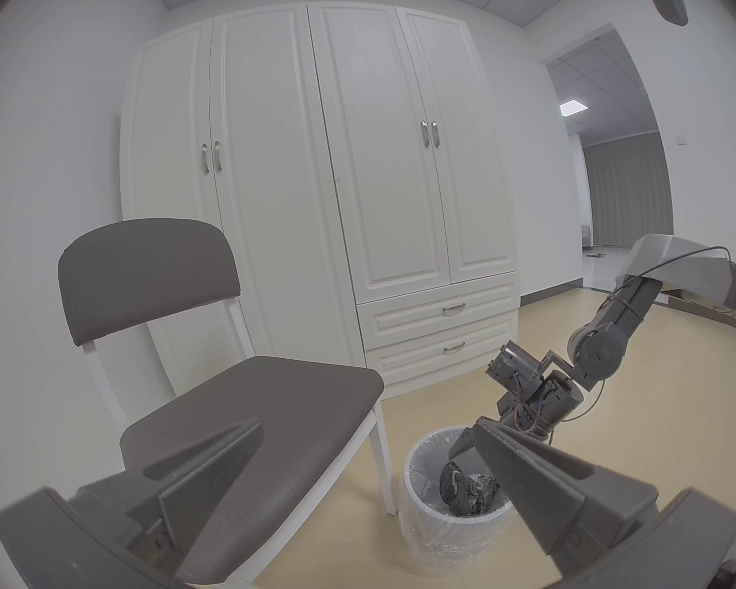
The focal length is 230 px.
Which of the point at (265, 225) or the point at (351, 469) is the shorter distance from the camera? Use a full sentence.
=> Between the point at (265, 225) and the point at (351, 469), the one more in the foreground is the point at (351, 469).
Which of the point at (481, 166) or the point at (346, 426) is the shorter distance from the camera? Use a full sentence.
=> Between the point at (481, 166) and the point at (346, 426), the one more in the foreground is the point at (346, 426).
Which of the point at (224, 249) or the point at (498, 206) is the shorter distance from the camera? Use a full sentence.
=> Between the point at (224, 249) and the point at (498, 206), the one more in the foreground is the point at (224, 249).
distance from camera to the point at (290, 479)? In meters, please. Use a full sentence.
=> Along the camera's viewing axis, the point at (290, 479) is 0.190 m out.
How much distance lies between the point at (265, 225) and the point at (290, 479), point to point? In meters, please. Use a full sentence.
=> A straight line from the point at (265, 225) to the point at (290, 479) would be 0.728 m long.
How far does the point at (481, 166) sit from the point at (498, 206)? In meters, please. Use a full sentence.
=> The estimated distance from the point at (481, 166) to the point at (498, 206) is 0.190 m.
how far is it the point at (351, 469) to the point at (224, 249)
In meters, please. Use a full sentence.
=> Measured point to point, the point at (351, 469) and the point at (224, 249) are 0.735 m apart.
